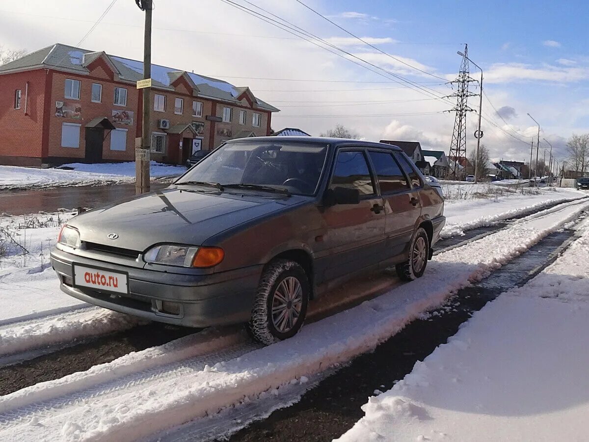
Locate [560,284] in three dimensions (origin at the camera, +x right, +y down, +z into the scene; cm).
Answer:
(310, 74, 598)

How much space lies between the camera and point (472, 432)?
106 inches

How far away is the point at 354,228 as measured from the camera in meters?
4.67

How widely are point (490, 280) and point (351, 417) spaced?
409 cm

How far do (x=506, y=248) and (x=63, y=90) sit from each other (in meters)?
32.7

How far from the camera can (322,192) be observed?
4355 mm

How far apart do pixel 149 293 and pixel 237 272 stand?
1.91 feet

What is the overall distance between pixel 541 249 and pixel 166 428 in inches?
309

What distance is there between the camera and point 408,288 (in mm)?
5656

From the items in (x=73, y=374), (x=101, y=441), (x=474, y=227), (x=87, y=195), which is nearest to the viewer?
(x=101, y=441)

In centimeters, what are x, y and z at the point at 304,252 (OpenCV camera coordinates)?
(8, 25, 404)

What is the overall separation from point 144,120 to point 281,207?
727 centimetres

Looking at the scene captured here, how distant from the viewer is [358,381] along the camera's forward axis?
3354mm

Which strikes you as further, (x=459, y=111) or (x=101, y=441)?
(x=459, y=111)

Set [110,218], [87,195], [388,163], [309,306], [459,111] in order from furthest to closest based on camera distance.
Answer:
[459,111] → [87,195] → [388,163] → [309,306] → [110,218]

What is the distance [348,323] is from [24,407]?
97.0 inches

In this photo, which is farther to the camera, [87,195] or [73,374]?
[87,195]

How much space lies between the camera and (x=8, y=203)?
1470 centimetres

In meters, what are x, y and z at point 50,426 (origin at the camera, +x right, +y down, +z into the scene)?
(-1.23, 1.04, 2.60)

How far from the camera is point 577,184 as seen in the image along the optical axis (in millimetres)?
65000

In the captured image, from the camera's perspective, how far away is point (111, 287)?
348cm

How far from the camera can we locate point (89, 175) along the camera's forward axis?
28.0 metres

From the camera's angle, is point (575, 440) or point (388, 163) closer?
point (575, 440)
